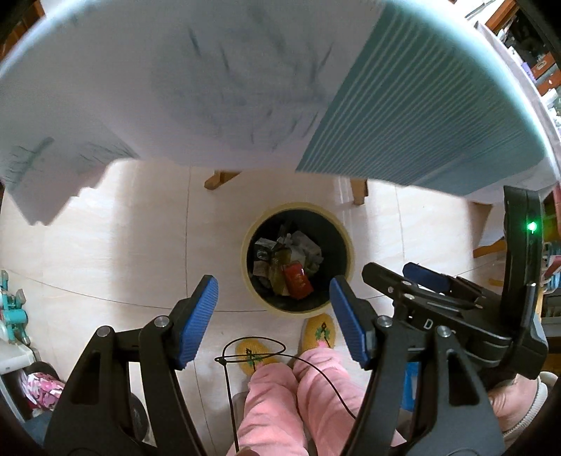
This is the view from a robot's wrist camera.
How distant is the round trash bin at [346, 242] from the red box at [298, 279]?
about 0.167 m
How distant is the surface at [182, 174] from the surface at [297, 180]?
about 0.391 m
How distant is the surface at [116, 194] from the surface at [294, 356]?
about 0.840 m
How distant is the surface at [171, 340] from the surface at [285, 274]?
about 0.478 m
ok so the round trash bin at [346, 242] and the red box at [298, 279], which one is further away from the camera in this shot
the red box
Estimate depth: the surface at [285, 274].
about 0.537 m
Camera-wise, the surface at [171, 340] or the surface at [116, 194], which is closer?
the surface at [171, 340]
